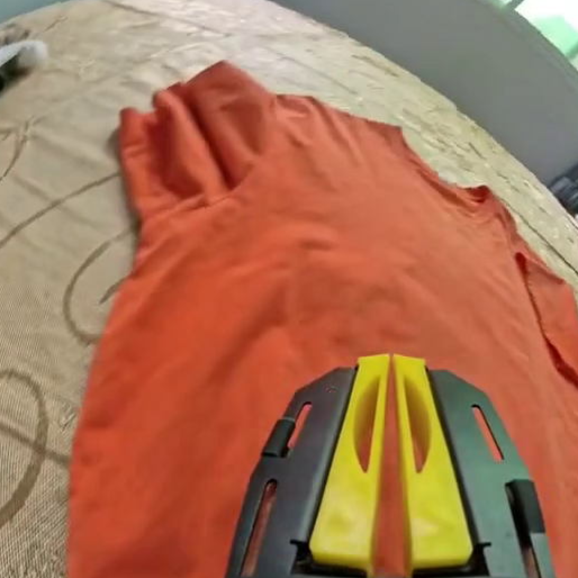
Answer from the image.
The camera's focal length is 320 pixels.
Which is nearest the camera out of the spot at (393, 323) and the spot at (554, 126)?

The spot at (393, 323).

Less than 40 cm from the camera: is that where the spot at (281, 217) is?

yes

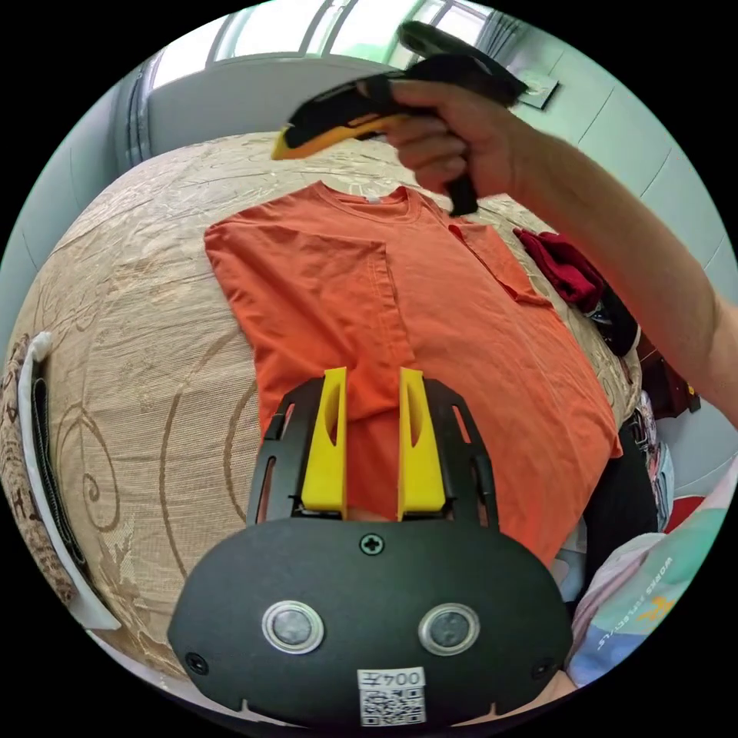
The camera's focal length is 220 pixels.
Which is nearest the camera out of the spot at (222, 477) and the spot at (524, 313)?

The spot at (222, 477).

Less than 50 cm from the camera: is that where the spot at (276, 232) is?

yes

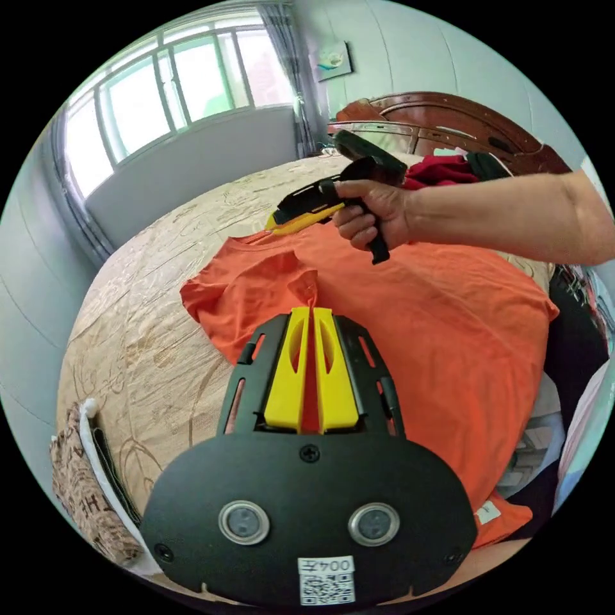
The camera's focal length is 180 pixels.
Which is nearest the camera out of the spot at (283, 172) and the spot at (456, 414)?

The spot at (456, 414).

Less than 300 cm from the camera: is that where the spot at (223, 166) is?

yes

